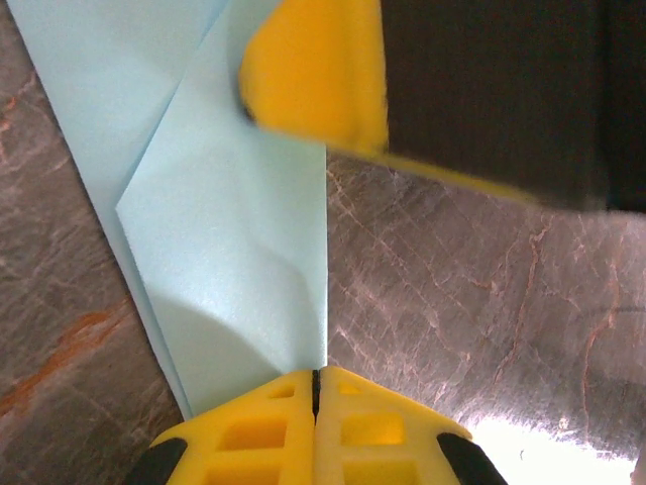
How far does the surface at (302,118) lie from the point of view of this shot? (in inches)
2.8 inches or so.
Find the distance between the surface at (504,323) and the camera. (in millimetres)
I'd say 146 millimetres.
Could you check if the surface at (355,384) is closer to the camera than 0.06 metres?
No.
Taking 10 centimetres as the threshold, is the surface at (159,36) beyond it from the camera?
No.
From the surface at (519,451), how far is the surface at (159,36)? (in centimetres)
17.4 centimetres or so.
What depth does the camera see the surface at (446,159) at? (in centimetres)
It's about 6.1 centimetres away.
